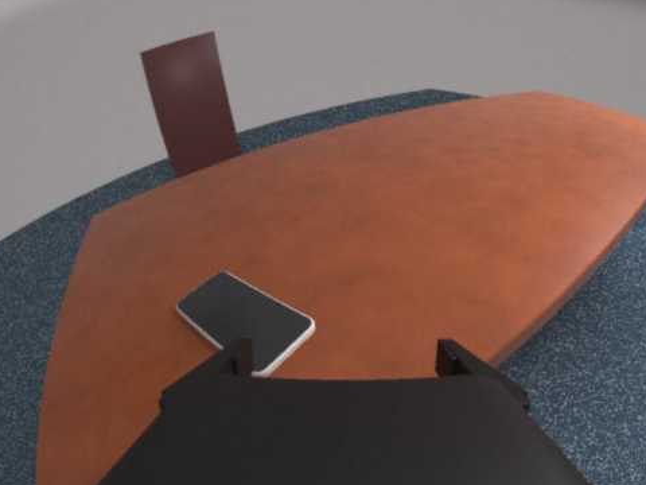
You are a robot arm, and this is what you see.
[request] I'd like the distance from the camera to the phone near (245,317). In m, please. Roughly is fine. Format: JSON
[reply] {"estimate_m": 0.31}
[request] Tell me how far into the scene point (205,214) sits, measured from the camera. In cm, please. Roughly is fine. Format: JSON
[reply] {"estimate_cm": 55}
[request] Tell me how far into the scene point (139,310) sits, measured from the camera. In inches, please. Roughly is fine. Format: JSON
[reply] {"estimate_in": 14}
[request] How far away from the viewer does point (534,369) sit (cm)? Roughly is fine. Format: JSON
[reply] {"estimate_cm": 88}
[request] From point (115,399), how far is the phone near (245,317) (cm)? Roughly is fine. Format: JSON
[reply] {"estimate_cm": 16}
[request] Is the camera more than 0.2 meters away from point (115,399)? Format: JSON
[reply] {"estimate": true}
